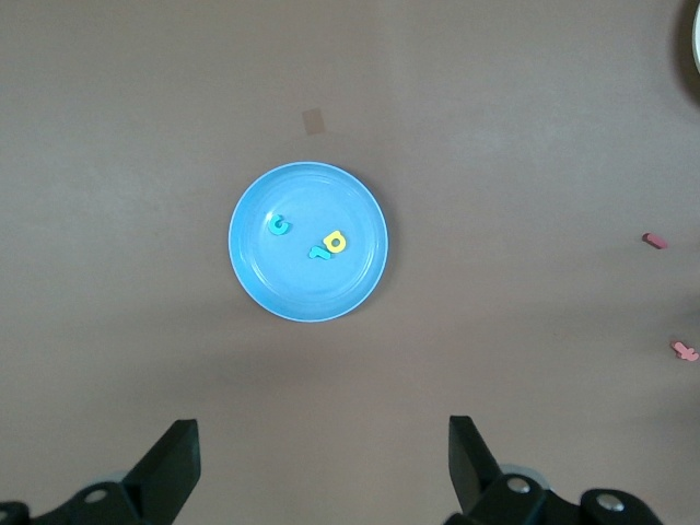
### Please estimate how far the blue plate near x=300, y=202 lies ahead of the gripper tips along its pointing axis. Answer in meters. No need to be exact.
Around 0.38 m.

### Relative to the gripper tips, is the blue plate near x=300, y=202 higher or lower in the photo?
Higher.

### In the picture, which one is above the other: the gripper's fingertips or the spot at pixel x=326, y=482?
The gripper's fingertips.

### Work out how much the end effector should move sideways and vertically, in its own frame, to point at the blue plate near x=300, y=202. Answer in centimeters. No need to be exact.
6 cm to the left, 11 cm up.

